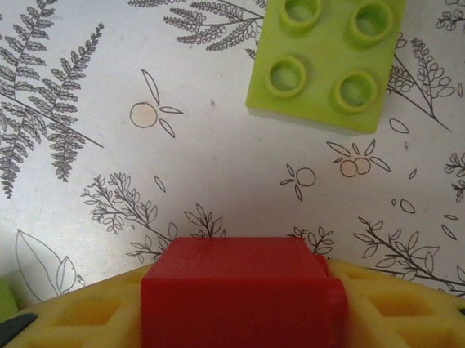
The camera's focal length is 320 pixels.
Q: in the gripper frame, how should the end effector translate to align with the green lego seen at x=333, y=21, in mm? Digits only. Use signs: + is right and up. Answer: [+20, +69]
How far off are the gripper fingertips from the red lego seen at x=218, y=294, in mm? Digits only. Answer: 30
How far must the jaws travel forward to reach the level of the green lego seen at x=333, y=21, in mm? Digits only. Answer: 10
